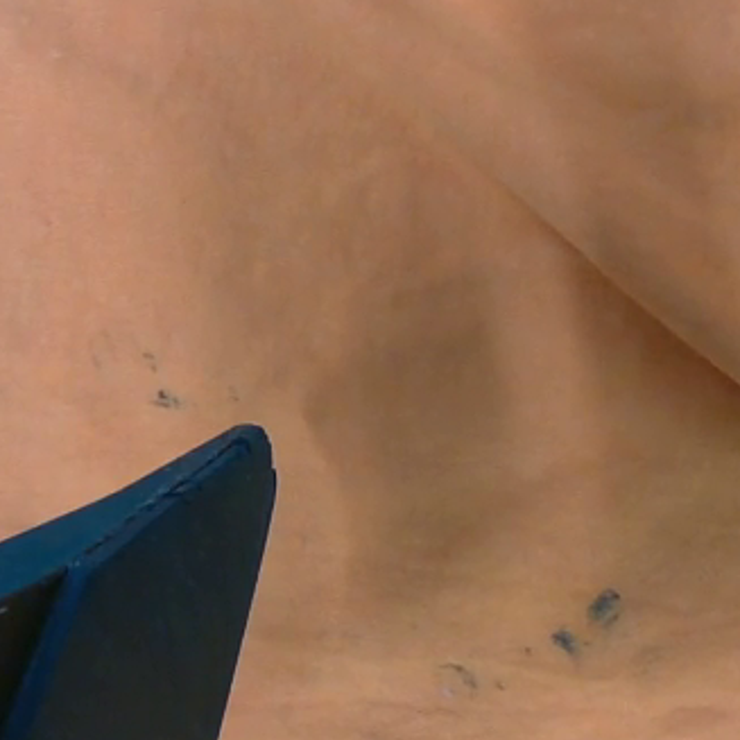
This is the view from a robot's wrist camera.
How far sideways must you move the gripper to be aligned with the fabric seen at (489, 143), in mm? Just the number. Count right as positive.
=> -4
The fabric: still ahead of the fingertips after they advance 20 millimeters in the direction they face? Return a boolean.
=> True
